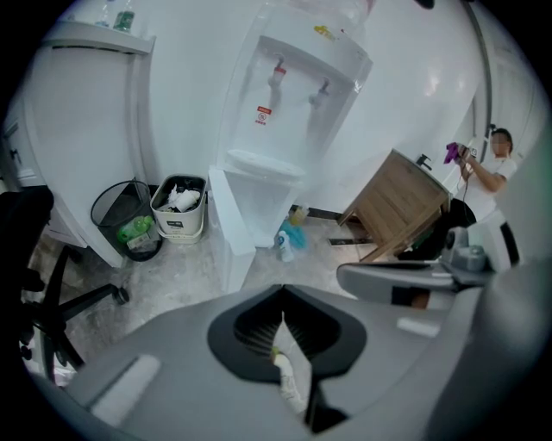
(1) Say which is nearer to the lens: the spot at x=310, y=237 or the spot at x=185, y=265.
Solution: the spot at x=185, y=265
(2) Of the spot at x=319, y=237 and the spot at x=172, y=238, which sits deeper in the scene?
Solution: the spot at x=319, y=237
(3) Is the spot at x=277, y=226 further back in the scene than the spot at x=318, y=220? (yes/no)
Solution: no
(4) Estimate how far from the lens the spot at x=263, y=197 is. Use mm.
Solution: 452 millimeters
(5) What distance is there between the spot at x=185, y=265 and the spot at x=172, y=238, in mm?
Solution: 125 millimeters
